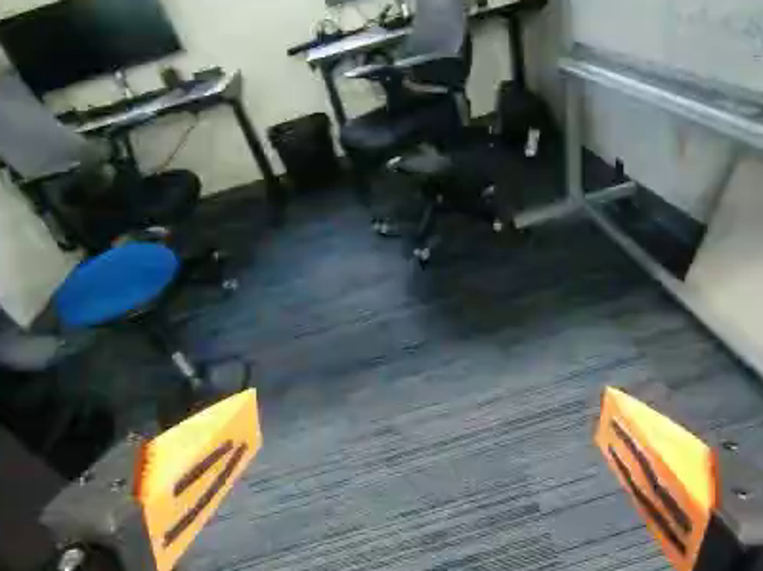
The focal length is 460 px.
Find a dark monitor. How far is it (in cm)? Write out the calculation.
Location: (102, 31)
Edge pixels: (10, 60), (166, 13)
Size in pixels = √((166 - 10)² + (60 - 13)²) = 163 px
Actual size ≈ 81.7 cm
Depth = focal length × actual size / size in pixels = 460 × 81.7 / 163 = 230.6 cm
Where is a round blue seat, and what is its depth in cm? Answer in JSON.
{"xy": [123, 279], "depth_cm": 124.6}
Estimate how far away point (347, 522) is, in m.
1.151
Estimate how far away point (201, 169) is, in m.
2.969
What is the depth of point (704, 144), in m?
1.423
